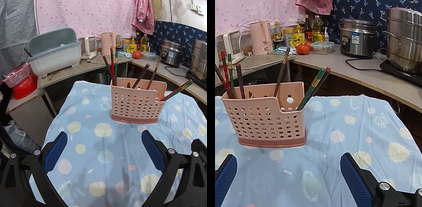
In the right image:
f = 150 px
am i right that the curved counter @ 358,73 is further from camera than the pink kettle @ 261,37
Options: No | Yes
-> No
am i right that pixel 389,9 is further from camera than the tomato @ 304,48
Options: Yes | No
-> No
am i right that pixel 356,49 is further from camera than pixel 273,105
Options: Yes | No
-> Yes
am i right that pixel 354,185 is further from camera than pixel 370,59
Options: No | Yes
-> No
